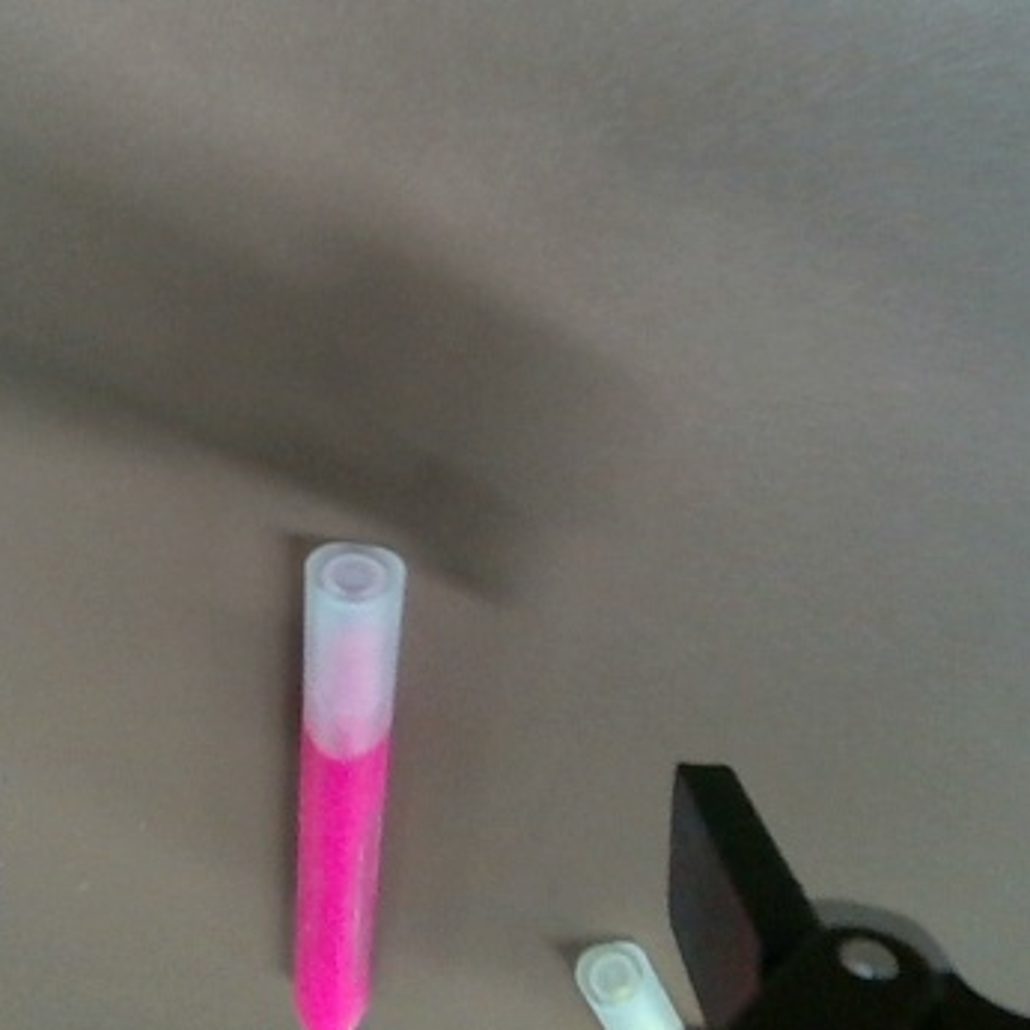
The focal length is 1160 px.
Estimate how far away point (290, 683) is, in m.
0.201
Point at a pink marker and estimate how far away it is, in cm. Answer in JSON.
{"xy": [352, 584], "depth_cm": 18.1}
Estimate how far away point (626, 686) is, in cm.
19.5
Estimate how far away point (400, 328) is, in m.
0.160
